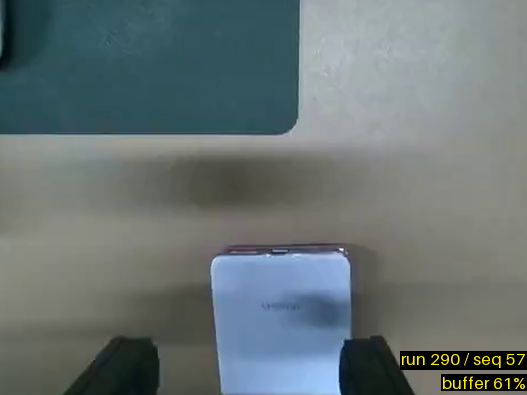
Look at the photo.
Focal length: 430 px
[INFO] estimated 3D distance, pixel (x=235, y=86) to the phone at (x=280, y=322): 13 centimetres.
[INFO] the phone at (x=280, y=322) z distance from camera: 23 centimetres.
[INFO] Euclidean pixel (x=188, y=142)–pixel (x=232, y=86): 4 centimetres.
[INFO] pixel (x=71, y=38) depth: 23 centimetres.
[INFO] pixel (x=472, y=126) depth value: 22 centimetres.
